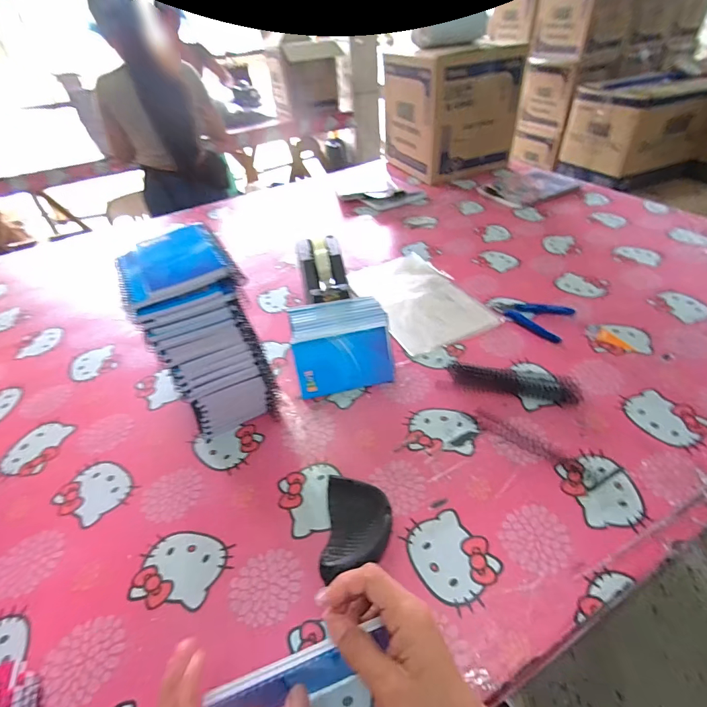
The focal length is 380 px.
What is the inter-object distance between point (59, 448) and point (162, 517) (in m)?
0.202

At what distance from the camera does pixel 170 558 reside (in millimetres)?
388

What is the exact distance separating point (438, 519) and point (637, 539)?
0.617ft

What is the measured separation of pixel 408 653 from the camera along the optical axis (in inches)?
9.37

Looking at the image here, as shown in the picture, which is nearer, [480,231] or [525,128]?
[480,231]

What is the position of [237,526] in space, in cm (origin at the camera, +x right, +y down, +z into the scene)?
(-12.4, 18.5, 40.8)

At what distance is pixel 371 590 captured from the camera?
0.259 meters

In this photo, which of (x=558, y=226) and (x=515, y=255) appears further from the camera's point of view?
(x=558, y=226)

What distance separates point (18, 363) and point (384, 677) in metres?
0.742

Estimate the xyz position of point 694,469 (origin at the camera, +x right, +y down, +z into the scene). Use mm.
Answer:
(368, 125, 411)

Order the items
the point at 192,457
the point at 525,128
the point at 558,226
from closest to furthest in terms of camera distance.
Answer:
the point at 192,457 → the point at 558,226 → the point at 525,128

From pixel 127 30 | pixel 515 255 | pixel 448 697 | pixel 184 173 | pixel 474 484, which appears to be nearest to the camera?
pixel 448 697

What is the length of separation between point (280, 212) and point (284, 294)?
0.461m

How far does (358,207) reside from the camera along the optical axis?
101.7 cm

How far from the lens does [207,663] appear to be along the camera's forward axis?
0.322m

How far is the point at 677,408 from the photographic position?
468mm

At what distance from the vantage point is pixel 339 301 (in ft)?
1.874

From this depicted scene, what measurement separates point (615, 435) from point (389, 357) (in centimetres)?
28.8

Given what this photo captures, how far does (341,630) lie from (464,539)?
0.551 feet

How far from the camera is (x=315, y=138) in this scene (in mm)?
1944

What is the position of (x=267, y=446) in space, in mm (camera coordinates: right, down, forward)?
(-108, 117, 478)

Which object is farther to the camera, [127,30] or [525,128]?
[525,128]

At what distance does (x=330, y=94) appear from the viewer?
1923 millimetres
